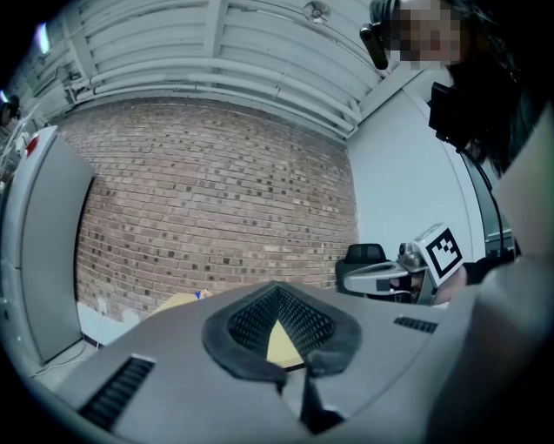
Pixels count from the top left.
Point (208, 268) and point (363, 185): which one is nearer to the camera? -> Closer: point (208, 268)
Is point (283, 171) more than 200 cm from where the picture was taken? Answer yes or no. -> no
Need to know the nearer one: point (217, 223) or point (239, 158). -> Looks like point (217, 223).
